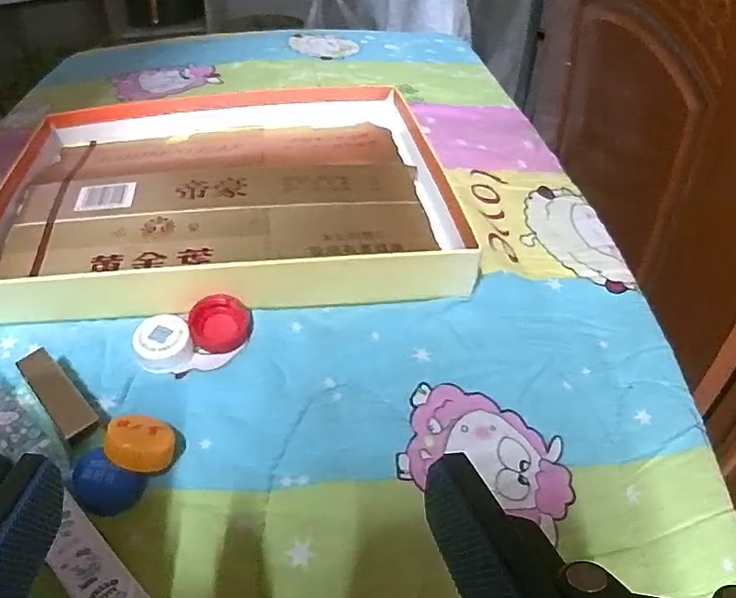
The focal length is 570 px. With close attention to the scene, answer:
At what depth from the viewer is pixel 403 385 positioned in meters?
0.272

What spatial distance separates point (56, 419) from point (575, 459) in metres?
0.236

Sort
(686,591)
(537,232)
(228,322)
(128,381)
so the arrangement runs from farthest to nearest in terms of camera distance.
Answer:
(537,232) → (228,322) → (128,381) → (686,591)

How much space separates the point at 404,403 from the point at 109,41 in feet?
6.202

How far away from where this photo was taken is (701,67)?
57.9 cm

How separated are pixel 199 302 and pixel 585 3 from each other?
964 millimetres

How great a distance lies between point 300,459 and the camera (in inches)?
9.35

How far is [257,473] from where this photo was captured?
23.0cm

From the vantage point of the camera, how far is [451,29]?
4.729 ft

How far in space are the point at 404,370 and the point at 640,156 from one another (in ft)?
2.224

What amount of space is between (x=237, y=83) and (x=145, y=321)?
0.344 m

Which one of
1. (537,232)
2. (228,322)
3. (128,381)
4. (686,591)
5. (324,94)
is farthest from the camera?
(324,94)

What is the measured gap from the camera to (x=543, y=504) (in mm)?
229

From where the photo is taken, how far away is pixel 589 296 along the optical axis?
331 mm

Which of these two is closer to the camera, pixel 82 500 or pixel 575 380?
pixel 82 500

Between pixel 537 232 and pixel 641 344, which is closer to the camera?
pixel 641 344

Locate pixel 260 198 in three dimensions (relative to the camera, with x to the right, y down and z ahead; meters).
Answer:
(-0.070, -0.067, 0.373)

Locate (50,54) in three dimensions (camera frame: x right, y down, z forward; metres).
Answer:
(-1.099, -0.904, 1.702)

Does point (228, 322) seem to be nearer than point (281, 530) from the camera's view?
No

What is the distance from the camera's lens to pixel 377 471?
236 millimetres

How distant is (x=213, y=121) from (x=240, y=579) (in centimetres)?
37.1

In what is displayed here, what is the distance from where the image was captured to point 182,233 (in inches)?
13.56

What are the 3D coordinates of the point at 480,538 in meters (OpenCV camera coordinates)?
(0.021, 0.040, 0.091)
